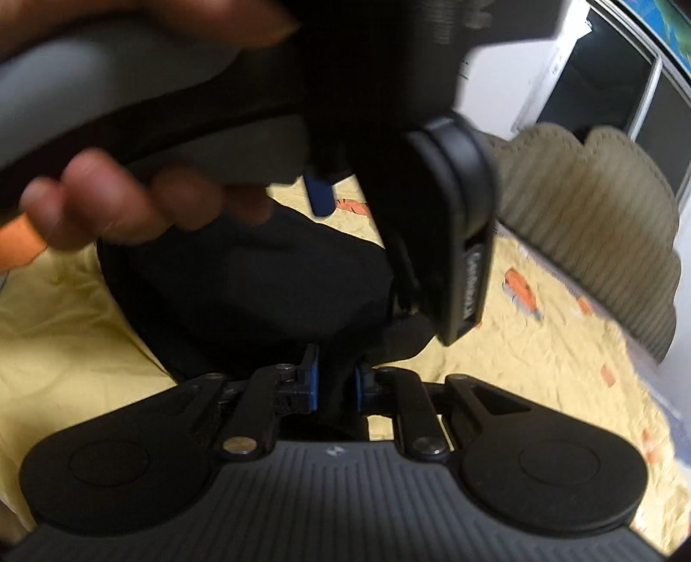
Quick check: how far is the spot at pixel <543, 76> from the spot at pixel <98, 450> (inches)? 67.8 inches
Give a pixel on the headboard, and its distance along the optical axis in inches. <596, 216>, 45.5 inches
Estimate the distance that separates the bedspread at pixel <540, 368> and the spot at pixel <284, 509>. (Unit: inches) 17.0 inches
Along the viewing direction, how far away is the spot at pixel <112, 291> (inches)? 6.8 inches
